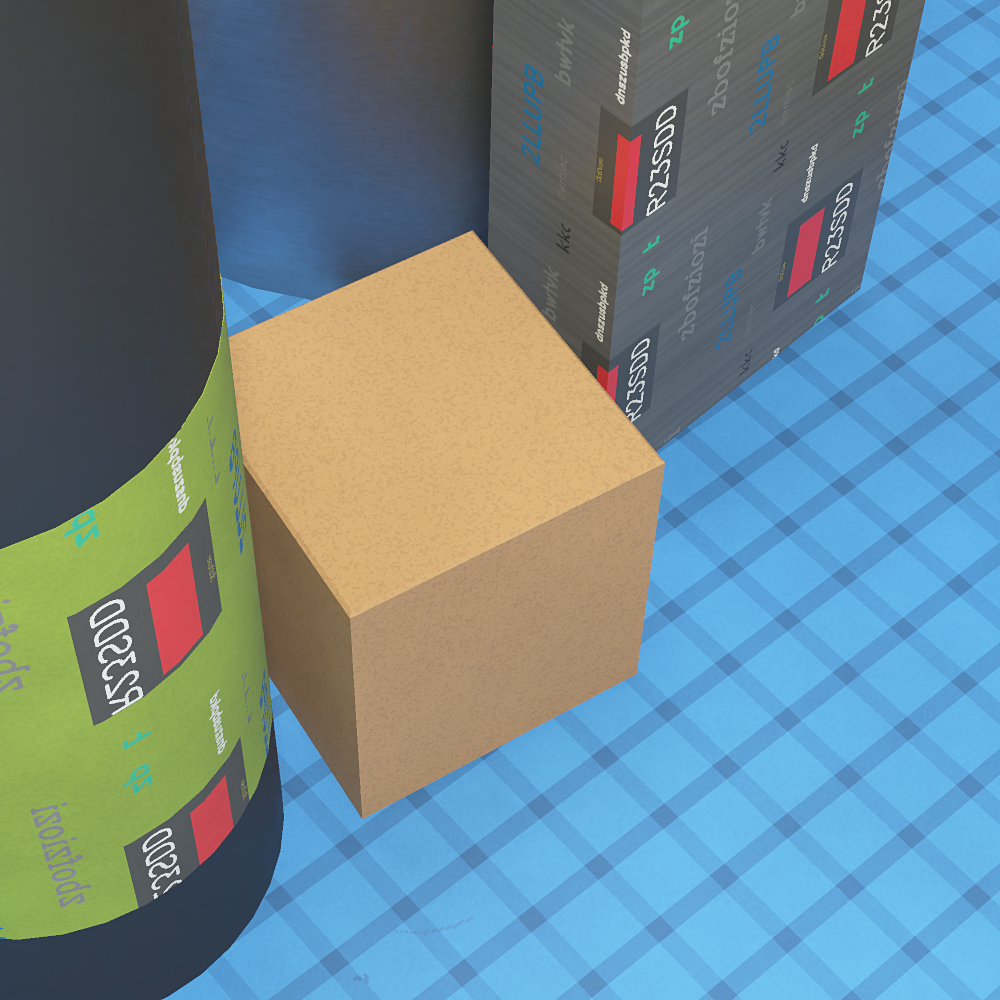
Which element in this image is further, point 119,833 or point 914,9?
point 914,9

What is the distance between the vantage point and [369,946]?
17.10 inches

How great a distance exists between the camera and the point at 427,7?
456mm

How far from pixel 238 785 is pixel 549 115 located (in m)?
0.140

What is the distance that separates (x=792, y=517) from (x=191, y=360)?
220 mm

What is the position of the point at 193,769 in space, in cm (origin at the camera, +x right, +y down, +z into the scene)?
(-5.2, 4.6, 37.5)

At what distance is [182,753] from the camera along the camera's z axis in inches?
14.51

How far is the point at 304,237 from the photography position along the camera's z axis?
51.6cm

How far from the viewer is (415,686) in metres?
0.422

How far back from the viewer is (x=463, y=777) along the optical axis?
0.457 metres

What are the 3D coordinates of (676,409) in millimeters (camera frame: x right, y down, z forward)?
(40, -21, 501)

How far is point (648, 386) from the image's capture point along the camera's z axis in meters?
0.483

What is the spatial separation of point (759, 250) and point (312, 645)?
13.7 centimetres

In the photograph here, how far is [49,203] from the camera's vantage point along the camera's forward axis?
0.851 ft

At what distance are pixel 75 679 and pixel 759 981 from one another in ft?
0.544

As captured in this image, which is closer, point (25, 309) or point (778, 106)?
point (25, 309)

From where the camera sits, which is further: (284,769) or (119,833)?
(284,769)
